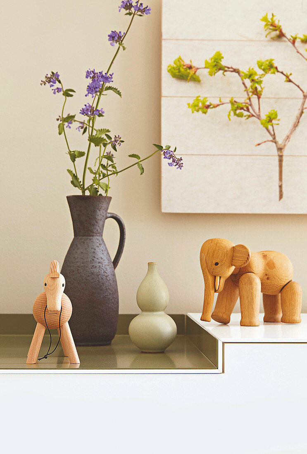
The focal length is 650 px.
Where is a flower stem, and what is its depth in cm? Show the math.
Location: (98, 103)
Edges: (83, 194), (134, 13)
Span in pixels = sqrt((134 - 83)**2 + (194 - 13)**2) = 188 px
True span ~ 26.9 cm
Distance from the camera = focal length * true span / span in pixels = 650 * 26.9 / 188 = 93.0 cm
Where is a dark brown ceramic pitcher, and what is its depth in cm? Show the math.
Location: (92, 272)
Edges: (89, 195), (94, 344)
Span in pixels = sqrt((94 - 89)**2 + (344 - 195)**2) = 149 px
True span ~ 20.8 cm
Distance from the camera = focal length * true span / span in pixels = 650 * 20.8 / 149 = 90.7 cm
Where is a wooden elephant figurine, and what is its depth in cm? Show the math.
Location: (248, 284)
Edges: (201, 263), (301, 307)
Span in pixels = sqrt((301 - 201)**2 + (307 - 263)**2) = 109 px
True span ~ 15.0 cm
Distance from the camera = focal length * true span / span in pixels = 650 * 15.0 / 109 = 89.4 cm
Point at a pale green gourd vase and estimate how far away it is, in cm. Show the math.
Location: (152, 314)
Edges: (152, 262), (152, 353)
Span in pixels = 353 - 262 = 91 px
True span ~ 12.2 cm
Distance from the camera = focal length * true span / span in pixels = 650 * 12.2 / 91 = 87.1 cm
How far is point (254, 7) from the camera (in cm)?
107.4
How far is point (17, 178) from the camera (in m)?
1.07
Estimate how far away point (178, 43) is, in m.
1.06
